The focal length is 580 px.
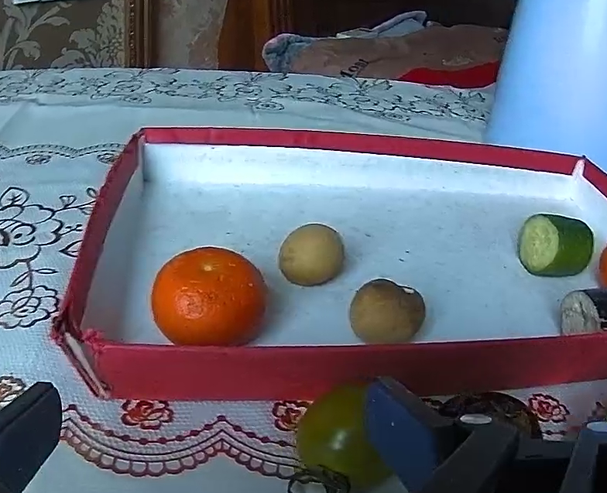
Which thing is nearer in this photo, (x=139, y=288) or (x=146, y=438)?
(x=146, y=438)

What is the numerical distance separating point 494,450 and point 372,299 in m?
0.14

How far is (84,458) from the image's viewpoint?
0.17m

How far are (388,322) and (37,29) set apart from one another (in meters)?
0.88

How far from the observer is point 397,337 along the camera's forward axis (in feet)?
0.73

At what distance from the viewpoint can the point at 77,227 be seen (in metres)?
0.29

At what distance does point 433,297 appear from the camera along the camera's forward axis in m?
0.27

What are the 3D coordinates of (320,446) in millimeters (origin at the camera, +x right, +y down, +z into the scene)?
(6, 58, 163)

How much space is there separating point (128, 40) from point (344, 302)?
922 mm

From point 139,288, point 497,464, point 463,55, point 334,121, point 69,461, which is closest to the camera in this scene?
point 497,464

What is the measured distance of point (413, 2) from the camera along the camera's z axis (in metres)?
1.61

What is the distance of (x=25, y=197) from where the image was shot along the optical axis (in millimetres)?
313

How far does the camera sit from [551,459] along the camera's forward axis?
92 mm

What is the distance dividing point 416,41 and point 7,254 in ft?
4.11

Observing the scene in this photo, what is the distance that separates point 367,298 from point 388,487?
0.250 feet

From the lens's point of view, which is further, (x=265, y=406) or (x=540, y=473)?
(x=265, y=406)

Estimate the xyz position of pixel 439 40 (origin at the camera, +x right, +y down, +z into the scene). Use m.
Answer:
(0.363, -0.526, 1.410)

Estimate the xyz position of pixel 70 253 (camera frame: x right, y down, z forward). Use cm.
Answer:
(-11.3, 0.3, 26.6)

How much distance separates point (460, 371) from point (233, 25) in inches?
44.83

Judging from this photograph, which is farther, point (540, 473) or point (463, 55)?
point (463, 55)

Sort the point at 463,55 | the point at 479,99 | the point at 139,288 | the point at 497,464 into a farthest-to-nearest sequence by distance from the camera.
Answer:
the point at 463,55 → the point at 479,99 → the point at 139,288 → the point at 497,464

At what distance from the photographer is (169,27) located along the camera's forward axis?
1125 mm

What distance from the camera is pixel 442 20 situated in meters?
1.77
